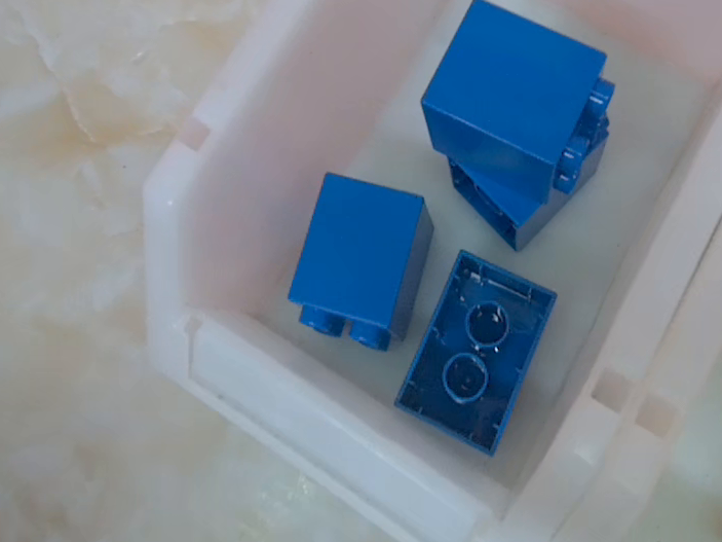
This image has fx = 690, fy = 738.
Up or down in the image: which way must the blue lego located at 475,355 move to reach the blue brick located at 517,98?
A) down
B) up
B
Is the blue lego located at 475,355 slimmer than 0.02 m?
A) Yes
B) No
B
